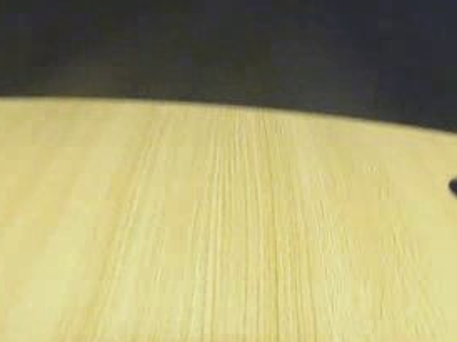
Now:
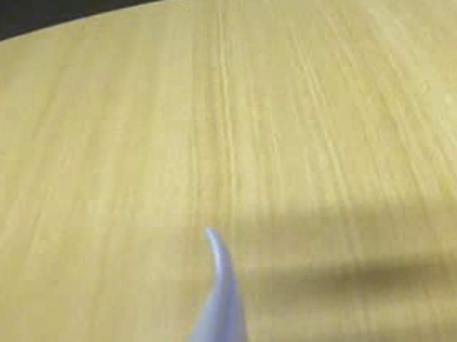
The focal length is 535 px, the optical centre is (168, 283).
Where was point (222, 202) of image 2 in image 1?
[92, 318]
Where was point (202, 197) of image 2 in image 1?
[76, 308]
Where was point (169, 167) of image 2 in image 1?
[55, 270]
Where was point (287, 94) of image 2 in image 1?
[189, 223]
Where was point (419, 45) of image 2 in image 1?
[332, 199]
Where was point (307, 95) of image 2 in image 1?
[207, 229]
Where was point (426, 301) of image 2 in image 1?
out of view
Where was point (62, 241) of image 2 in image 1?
out of view
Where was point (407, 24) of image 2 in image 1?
[330, 175]
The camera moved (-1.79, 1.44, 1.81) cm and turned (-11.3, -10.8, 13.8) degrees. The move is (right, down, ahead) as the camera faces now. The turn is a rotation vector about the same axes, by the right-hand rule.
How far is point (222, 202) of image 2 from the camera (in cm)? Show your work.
In image 1: (92, 318)
Lens distortion: too large to triangulate
Estimated depth ≈ 29.7 cm
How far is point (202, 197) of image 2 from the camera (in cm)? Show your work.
In image 1: (76, 308)
Lens distortion: too large to triangulate
Estimated depth ≈ 30.3 cm
